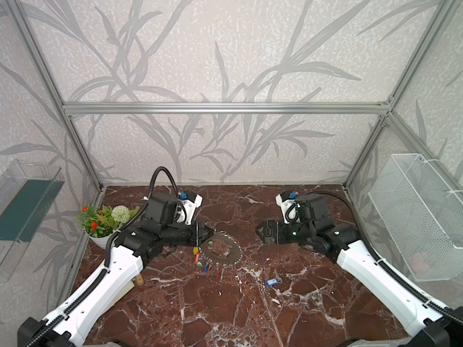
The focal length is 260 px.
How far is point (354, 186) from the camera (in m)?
1.251
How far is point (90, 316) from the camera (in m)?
0.439
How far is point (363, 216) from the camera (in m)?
1.177
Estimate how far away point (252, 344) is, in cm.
80.2
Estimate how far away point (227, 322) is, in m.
0.842
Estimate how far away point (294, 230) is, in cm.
68.6
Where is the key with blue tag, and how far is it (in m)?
(274, 281), 0.927 m
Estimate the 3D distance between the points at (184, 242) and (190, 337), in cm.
35.0
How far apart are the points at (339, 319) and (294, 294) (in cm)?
15.4
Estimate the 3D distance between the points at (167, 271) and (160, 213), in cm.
44.9
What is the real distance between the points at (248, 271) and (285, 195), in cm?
36.3
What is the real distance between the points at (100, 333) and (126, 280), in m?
0.436
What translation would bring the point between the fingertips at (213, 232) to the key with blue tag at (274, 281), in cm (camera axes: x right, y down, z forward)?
21.7, 19.0, 17.2
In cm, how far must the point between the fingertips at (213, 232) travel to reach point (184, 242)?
11.6
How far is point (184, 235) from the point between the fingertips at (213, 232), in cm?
12.2
